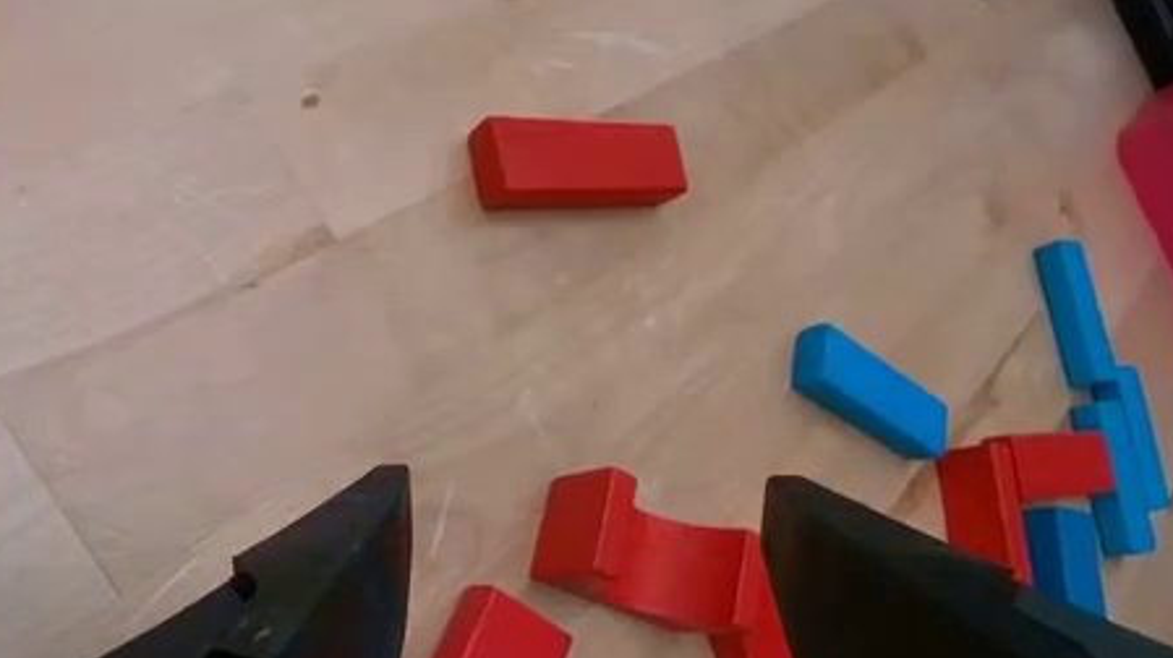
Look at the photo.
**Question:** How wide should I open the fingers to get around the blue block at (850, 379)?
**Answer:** 27 millimeters.

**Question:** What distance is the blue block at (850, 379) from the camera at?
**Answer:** 318 millimeters.

